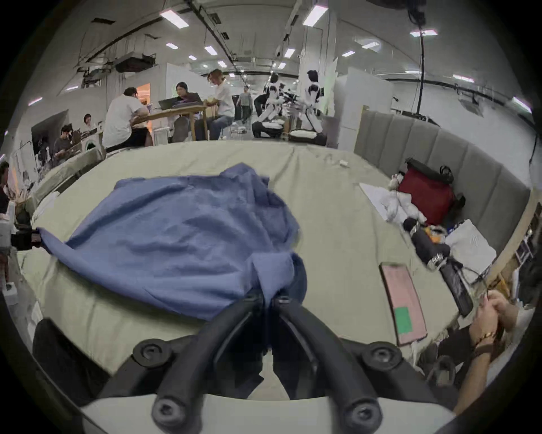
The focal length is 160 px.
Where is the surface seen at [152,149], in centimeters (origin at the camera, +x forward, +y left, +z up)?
(85.1, 82.0, 47.2)

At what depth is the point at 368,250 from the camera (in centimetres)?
29.2

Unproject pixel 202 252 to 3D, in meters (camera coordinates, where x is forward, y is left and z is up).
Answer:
(0.243, 0.111, -0.057)

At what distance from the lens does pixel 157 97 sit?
412.2 cm

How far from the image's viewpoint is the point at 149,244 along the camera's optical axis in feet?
0.781

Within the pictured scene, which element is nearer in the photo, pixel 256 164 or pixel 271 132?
pixel 256 164

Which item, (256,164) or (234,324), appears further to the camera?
(256,164)

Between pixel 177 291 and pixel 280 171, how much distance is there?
19.76 inches

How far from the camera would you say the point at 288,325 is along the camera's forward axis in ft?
0.230

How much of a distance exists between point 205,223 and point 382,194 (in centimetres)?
59.8

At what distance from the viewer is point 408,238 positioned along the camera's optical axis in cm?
32.6

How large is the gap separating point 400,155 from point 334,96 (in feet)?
10.237

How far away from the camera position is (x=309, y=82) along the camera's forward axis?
2.178 meters

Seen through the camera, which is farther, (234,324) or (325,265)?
(325,265)

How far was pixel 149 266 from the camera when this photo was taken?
0.690 feet

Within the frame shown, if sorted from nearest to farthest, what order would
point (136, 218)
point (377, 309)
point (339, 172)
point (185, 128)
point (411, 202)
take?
point (377, 309) → point (136, 218) → point (411, 202) → point (339, 172) → point (185, 128)

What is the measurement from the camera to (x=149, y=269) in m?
0.205

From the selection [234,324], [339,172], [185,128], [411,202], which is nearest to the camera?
[234,324]

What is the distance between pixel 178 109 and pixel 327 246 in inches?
77.40

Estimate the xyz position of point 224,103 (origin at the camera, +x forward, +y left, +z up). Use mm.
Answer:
(1823, 645, 1592)

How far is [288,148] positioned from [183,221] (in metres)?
0.760

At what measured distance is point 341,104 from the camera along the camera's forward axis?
2.386m

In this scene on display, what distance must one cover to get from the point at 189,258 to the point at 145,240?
4.44 inches
